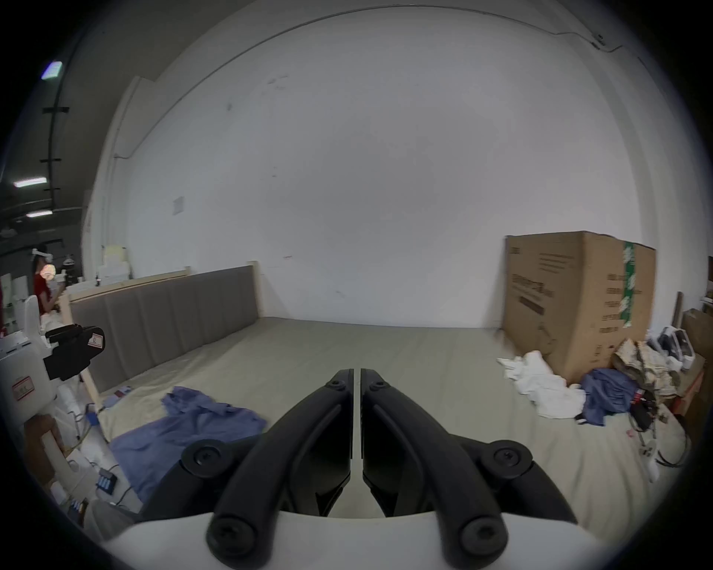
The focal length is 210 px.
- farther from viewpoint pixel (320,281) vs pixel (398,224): pixel (320,281)
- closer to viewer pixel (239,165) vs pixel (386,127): pixel (386,127)
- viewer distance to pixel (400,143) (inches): 37.8
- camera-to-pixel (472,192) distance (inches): 35.9
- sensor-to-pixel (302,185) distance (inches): 45.5
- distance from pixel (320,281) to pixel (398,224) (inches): 21.7
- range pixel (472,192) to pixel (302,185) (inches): 37.8
